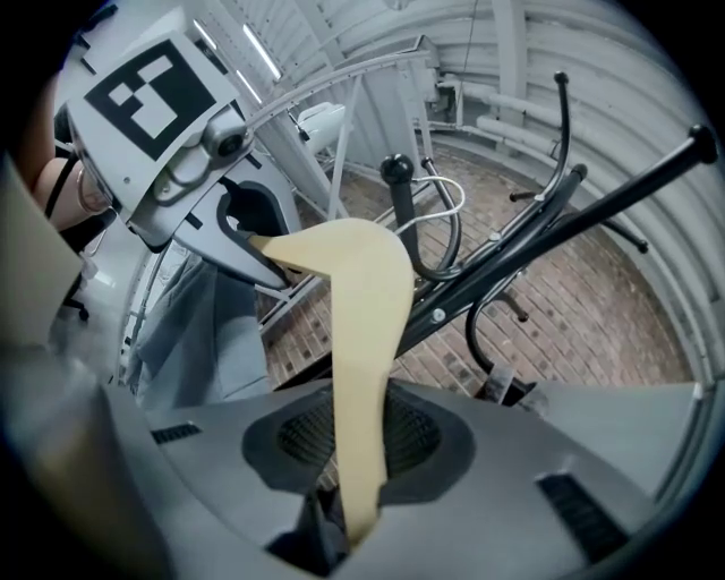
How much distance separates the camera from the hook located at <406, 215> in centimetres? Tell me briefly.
Its depth is about 11.5 centimetres.
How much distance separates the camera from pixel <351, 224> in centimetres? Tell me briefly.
Its depth is about 12.1 centimetres.
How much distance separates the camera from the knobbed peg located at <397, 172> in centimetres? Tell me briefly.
Its depth is about 9.2 centimetres.
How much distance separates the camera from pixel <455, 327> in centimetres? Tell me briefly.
Its depth is about 57.7 centimetres.
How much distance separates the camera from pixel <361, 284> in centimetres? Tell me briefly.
Its depth is about 10.2 centimetres.
